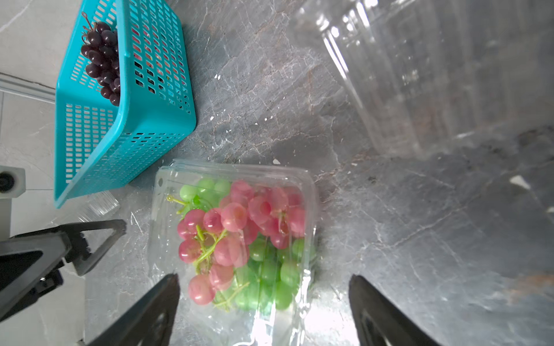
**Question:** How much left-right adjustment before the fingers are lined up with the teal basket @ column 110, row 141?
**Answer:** That's 0.161m left.

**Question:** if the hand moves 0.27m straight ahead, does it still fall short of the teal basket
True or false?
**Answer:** false

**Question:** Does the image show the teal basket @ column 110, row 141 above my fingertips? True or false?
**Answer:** True.

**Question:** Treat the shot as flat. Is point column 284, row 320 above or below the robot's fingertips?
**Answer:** Point column 284, row 320 appears below the robot's fingertips in the shot.

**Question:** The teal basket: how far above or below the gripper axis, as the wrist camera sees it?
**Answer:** Estimate: 0.027m up.

